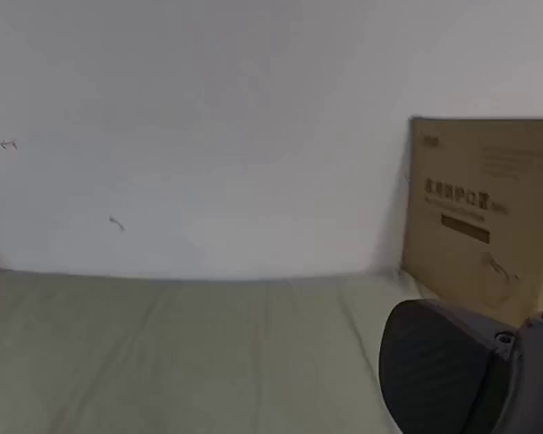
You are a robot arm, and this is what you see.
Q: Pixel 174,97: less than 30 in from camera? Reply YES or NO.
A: NO
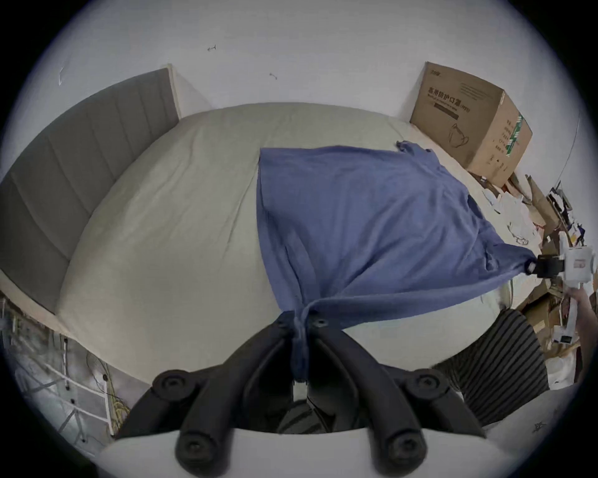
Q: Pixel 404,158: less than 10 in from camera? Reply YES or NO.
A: NO
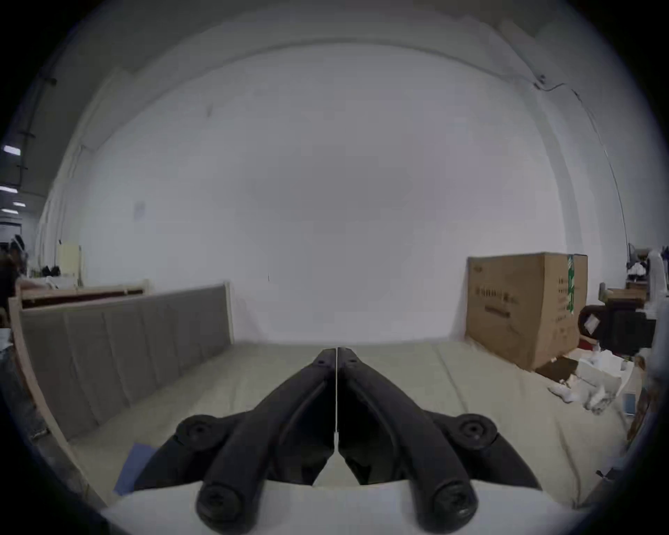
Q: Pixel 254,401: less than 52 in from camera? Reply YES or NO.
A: YES
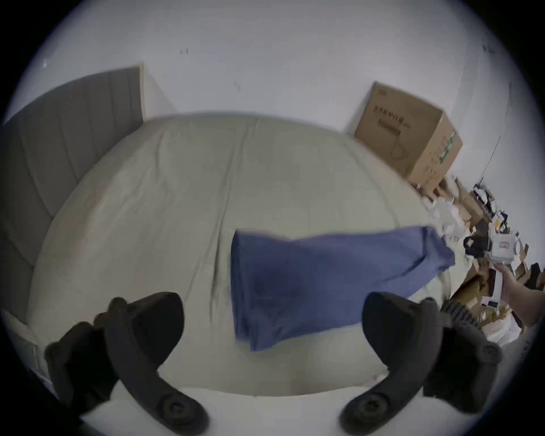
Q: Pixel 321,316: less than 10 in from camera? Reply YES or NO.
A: YES
